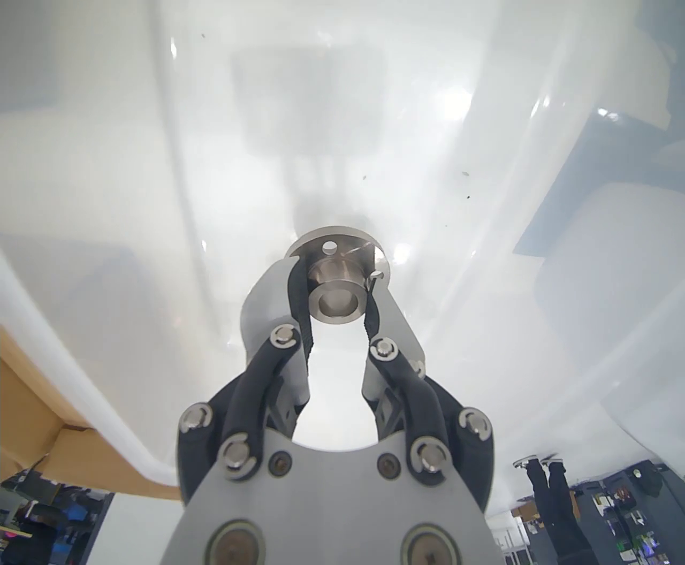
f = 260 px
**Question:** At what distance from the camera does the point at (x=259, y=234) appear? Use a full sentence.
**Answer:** In camera coordinates, the point at (x=259, y=234) has a depth of 0.154 metres.

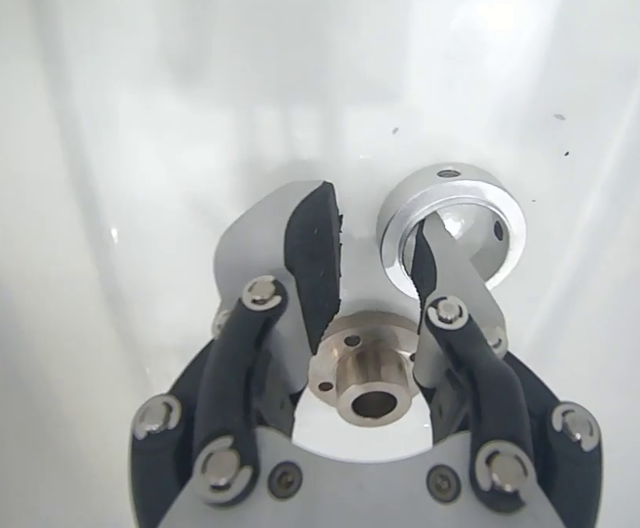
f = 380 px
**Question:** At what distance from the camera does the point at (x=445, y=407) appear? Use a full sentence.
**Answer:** In camera coordinates, the point at (x=445, y=407) has a depth of 0.081 metres.

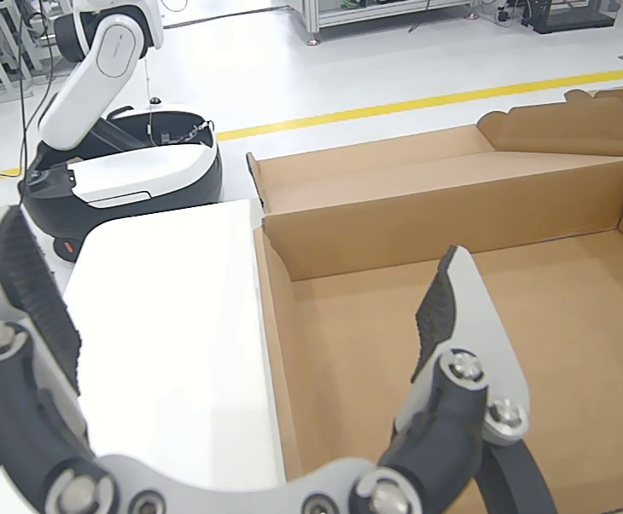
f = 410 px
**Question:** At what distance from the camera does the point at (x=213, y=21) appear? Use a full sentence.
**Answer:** In camera coordinates, the point at (x=213, y=21) has a depth of 3.311 metres.

